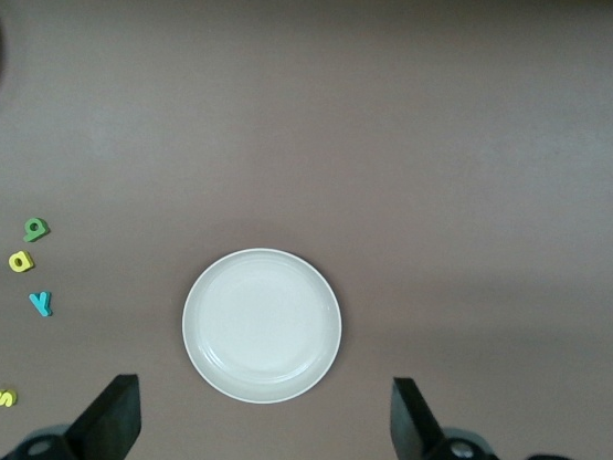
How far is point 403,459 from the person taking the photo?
13.0 centimetres

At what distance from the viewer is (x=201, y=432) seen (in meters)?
0.567

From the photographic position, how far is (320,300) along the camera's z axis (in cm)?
53.7

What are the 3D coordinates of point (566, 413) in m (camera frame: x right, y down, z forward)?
(0.337, 0.237, 0.555)

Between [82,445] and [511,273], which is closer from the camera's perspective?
[82,445]

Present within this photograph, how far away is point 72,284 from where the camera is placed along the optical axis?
55.3 cm

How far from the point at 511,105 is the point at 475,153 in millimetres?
71

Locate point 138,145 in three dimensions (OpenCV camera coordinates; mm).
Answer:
(-213, -107, 536)

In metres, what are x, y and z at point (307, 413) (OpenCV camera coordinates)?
(0.001, 0.241, 0.562)

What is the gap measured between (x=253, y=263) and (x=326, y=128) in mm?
191

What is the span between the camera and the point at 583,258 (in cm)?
53.8

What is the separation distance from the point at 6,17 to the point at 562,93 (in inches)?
27.39

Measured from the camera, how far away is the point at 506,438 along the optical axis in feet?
1.835

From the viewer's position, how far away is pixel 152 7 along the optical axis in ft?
1.709

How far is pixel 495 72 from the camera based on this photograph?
0.521 metres

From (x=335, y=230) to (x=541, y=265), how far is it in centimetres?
26.4

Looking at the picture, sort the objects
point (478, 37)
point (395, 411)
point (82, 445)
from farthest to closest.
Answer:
point (478, 37) > point (395, 411) > point (82, 445)

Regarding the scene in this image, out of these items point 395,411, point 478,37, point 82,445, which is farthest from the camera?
point 478,37

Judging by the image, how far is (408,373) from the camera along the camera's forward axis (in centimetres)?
55.4

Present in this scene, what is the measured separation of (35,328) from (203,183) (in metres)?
0.302

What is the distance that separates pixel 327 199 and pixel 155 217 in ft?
0.726

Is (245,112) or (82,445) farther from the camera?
(245,112)

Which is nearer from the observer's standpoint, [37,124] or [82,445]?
[82,445]
